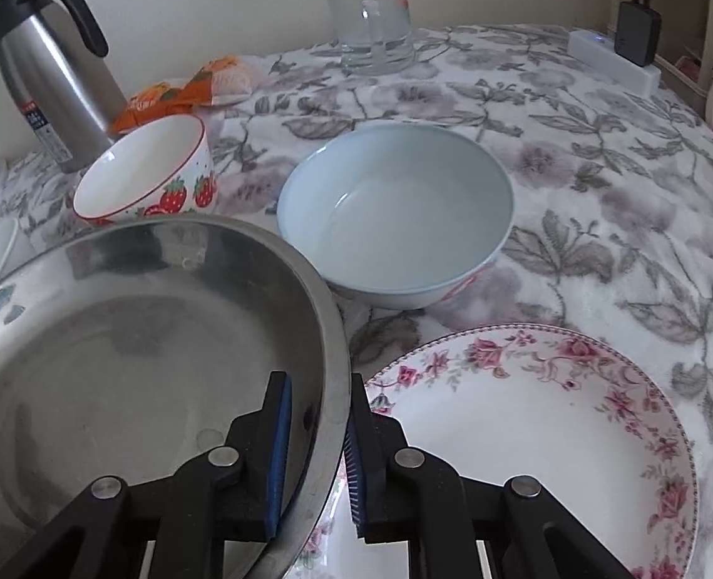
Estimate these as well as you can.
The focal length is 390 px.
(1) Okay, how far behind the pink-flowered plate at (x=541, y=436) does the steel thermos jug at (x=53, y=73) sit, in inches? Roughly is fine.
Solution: 5
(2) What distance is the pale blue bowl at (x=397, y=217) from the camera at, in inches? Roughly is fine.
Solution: 8
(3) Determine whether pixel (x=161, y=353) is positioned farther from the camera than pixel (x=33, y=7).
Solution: No.
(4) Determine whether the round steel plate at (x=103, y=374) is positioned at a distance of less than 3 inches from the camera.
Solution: No.
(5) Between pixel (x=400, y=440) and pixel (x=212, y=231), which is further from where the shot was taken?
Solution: pixel (x=212, y=231)
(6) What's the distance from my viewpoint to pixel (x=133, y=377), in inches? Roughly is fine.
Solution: 7
